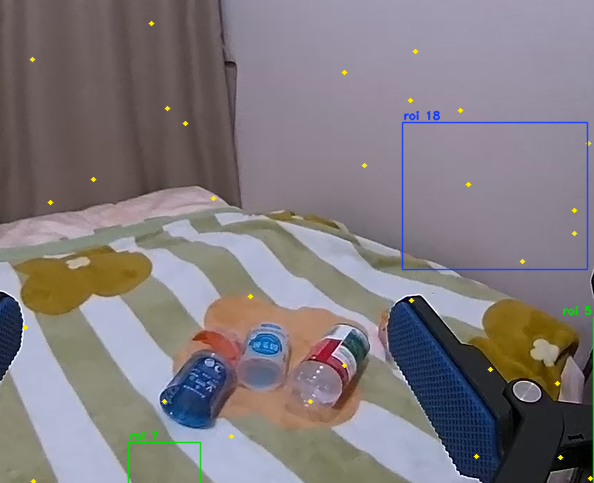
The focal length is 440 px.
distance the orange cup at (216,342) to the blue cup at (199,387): 104 mm.
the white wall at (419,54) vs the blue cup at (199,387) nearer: The blue cup.
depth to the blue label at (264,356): 526 mm.
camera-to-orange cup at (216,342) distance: 571 mm.
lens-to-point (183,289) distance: 671 mm.
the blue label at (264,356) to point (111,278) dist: 318 mm.
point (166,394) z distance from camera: 466 mm.
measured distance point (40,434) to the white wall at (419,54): 865 mm.
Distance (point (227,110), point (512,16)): 855 mm.
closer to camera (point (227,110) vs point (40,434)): Point (40,434).
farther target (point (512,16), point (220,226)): Point (220,226).
